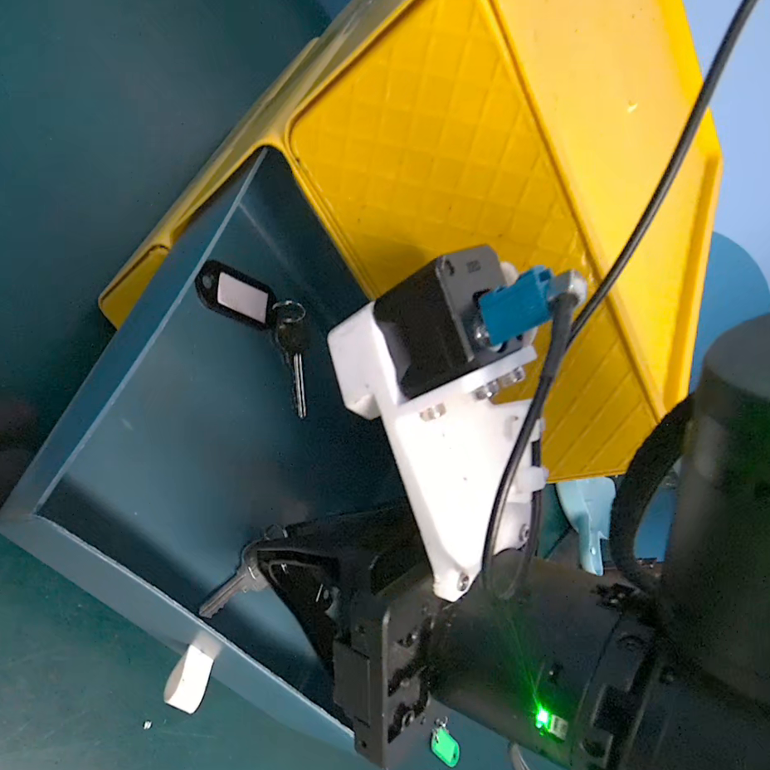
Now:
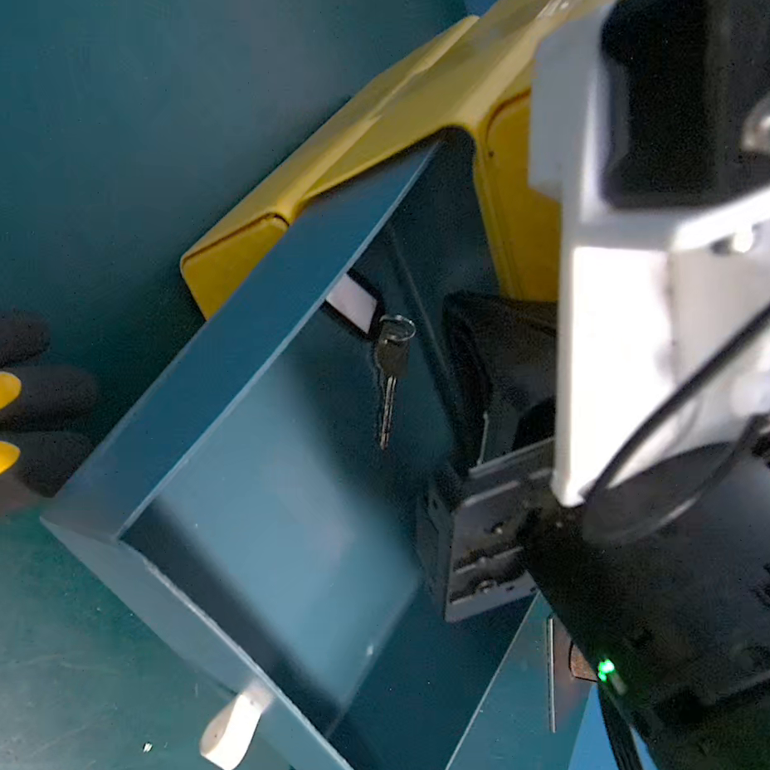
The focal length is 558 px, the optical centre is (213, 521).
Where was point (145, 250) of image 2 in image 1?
[67, 295]
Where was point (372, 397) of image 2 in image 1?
[283, 376]
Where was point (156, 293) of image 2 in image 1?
[82, 328]
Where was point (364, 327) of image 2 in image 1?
[260, 318]
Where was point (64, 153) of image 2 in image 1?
out of view
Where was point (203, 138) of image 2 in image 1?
[104, 190]
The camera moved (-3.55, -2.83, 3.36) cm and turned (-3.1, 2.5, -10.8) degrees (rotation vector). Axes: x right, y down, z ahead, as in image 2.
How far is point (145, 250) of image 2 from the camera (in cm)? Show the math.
Match in image 1: (67, 295)
Lens distortion: small, but non-square pixels can throw off triangulation
Depth by eye: about 26.3 cm
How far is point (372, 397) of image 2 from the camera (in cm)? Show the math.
Match in image 1: (283, 376)
Lens distortion: small, but non-square pixels can throw off triangulation
Depth by eye: about 25.0 cm
